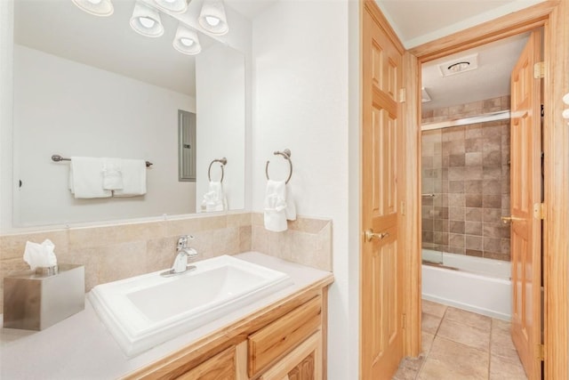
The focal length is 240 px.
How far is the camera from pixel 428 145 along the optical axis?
3.29 m

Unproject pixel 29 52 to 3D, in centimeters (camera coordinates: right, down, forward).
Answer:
(-89, -48, 86)

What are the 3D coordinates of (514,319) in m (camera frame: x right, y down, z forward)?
(1.74, 0.98, 1.85)

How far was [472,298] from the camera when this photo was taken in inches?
92.2

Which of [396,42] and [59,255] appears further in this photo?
[396,42]

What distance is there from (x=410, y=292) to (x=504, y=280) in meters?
1.21

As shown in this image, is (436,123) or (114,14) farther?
(436,123)

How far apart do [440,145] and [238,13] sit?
2.99 metres

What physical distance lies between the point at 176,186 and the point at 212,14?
90cm

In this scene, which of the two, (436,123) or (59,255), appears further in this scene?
(436,123)

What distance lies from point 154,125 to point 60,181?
1.40ft

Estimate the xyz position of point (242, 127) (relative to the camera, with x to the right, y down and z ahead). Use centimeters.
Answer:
(-26, -38, 150)

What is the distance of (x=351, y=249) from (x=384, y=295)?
52 cm

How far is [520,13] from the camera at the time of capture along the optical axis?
1.35m

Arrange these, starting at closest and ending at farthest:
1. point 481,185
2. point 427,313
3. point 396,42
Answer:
point 396,42 < point 427,313 < point 481,185

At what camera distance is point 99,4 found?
0.98 metres

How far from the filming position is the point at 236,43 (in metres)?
1.47

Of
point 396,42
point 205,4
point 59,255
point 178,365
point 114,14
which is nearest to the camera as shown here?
point 178,365

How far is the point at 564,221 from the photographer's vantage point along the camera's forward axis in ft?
4.19

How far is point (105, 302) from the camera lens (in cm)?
78

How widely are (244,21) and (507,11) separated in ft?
5.01

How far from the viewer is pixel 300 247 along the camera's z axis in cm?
127

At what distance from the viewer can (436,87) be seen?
2506mm
